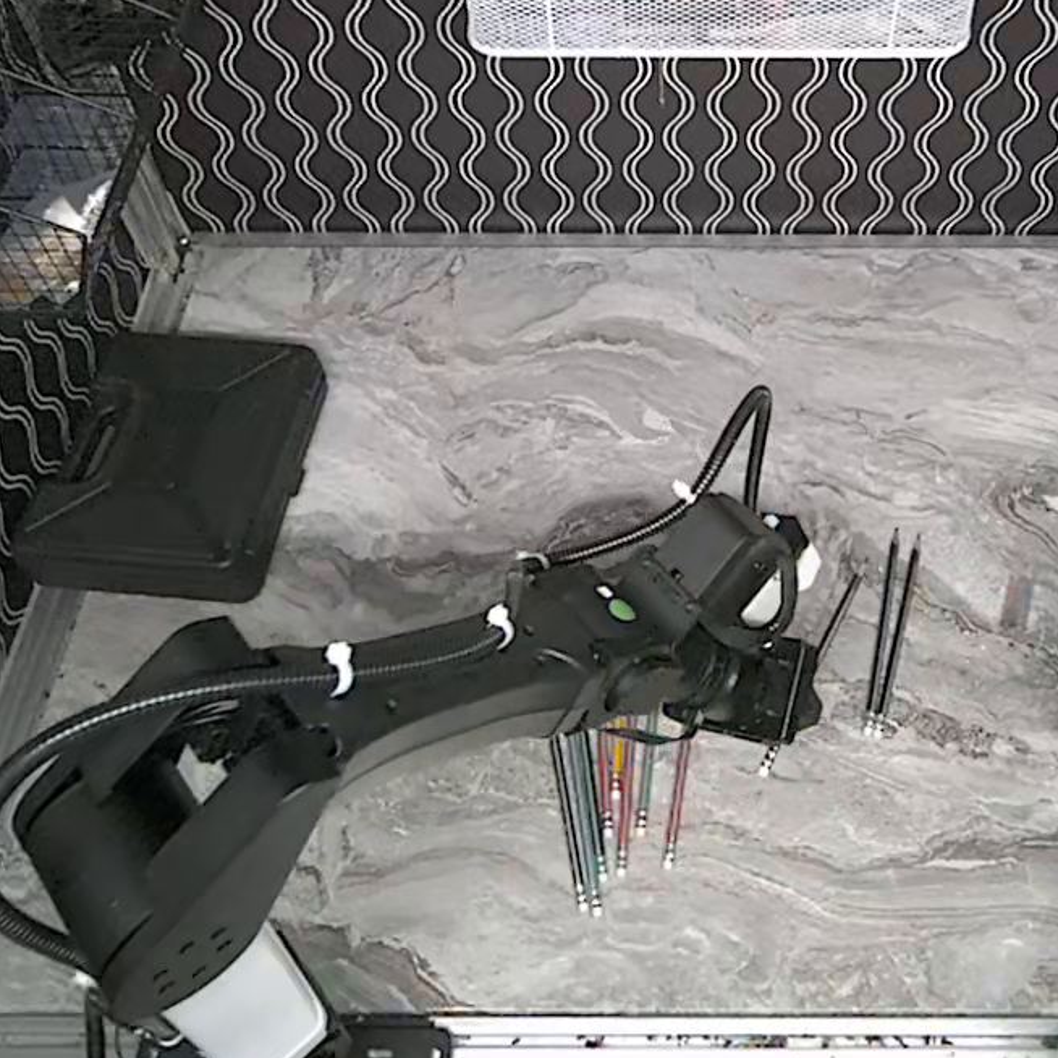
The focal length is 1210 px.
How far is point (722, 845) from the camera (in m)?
0.86
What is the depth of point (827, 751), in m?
0.90
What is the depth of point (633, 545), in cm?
70.4
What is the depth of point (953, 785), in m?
0.89
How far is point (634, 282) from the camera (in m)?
1.20
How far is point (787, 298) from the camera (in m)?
1.19
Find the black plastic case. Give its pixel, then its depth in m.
(196, 444), 1.005 m
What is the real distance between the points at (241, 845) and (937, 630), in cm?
64.7
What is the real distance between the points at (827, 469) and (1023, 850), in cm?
34.3
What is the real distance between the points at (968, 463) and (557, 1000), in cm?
54.4
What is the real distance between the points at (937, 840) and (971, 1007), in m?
0.11
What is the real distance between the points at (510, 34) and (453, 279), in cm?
34.5
